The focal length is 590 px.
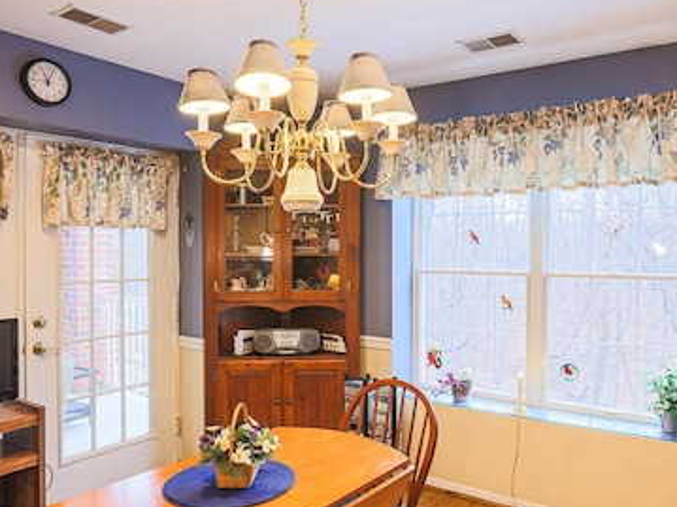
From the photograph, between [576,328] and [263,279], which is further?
[263,279]

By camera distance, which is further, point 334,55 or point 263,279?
point 263,279

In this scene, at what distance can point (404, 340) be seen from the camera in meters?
3.73

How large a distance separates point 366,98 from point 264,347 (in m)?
2.40

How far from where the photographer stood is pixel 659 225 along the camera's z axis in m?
2.96

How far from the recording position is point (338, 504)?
183cm

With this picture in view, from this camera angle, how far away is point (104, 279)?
3.64 meters

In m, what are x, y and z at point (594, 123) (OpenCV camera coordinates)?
(1.28, -0.65, 2.88)

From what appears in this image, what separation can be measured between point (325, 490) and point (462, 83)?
2427 millimetres

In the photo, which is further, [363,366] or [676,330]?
[363,366]

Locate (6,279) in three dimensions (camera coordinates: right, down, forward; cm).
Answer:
(-171, 14, 318)

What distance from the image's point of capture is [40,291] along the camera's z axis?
3.32 meters

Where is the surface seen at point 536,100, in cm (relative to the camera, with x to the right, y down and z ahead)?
(107, -82, 312)

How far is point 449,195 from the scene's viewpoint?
11.0ft

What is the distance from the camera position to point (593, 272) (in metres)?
3.15

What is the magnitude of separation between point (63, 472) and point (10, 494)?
1.78ft

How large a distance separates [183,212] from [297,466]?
2.36 m

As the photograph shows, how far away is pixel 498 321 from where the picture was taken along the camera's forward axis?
349 cm

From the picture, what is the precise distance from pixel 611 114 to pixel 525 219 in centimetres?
79

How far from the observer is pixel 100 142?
360 centimetres

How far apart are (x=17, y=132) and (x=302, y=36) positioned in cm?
220
